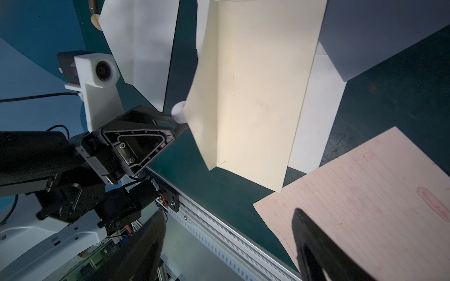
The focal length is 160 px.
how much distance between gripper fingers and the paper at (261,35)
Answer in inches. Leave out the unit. 6.9
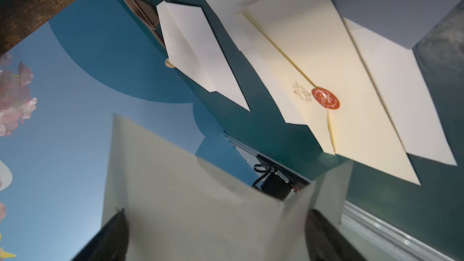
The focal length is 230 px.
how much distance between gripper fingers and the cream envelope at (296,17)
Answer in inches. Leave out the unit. 6.4
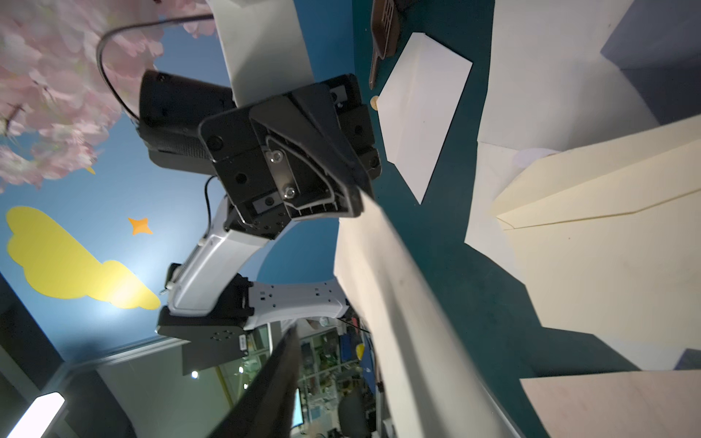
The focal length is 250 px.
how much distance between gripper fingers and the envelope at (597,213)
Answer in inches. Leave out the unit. 8.3
